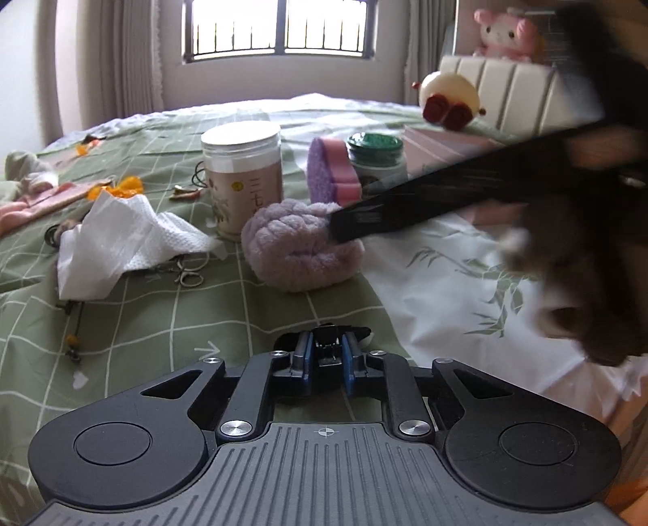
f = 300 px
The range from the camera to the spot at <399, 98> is 204.3 cm.
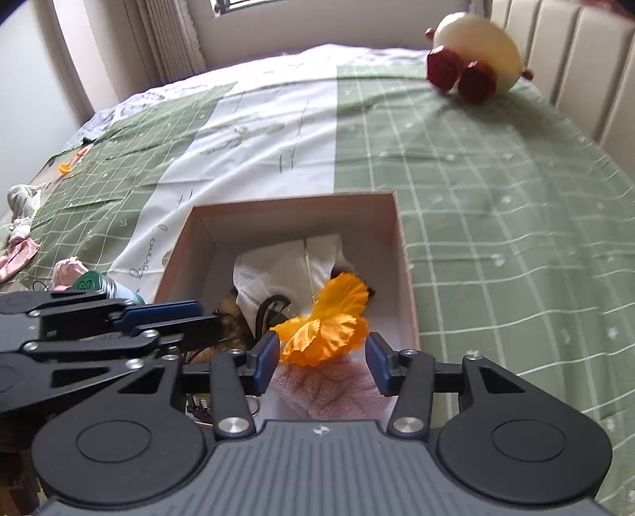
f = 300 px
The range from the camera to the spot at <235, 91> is 68.3 cm.
